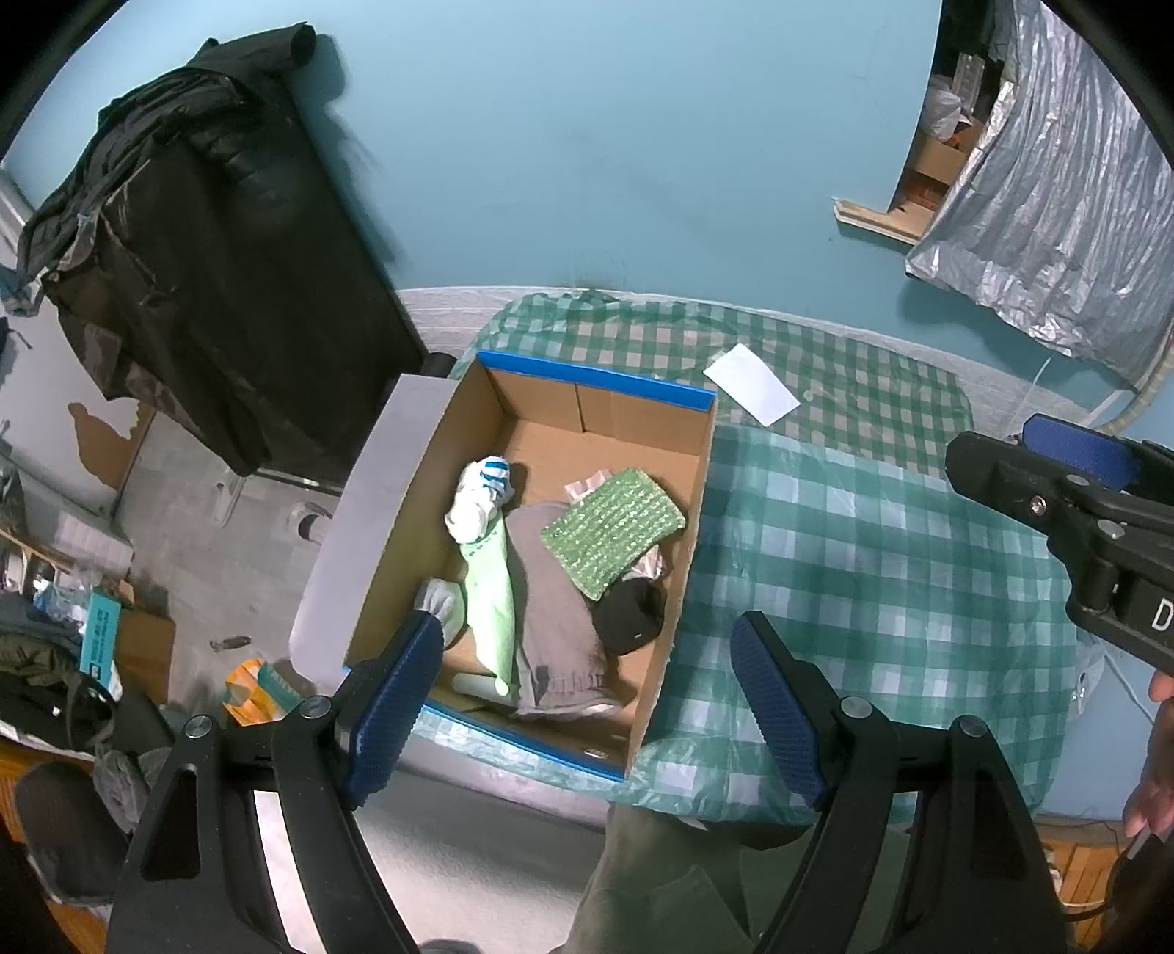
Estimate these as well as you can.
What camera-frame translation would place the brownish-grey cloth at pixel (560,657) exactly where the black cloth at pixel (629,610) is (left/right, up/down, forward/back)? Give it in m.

Right 0.054 m, up 0.039 m and back 0.002 m

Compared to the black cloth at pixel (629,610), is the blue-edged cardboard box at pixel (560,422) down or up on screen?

Up

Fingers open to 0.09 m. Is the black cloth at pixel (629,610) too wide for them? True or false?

False

